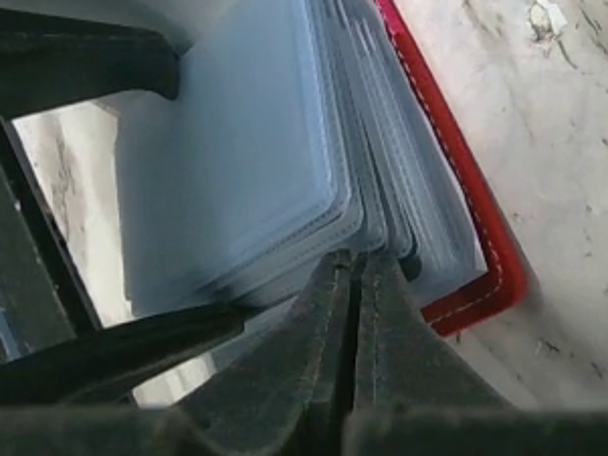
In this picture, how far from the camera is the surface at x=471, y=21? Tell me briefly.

The z-distance from the camera to the surface at x=471, y=21 is 14.4 centimetres.

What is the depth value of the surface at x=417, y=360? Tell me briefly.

Along the camera's viewing axis, the surface at x=417, y=360 is 9.2 centimetres out.

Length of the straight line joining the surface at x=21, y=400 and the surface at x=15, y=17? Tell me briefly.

The surface at x=21, y=400 and the surface at x=15, y=17 are 7.9 centimetres apart.

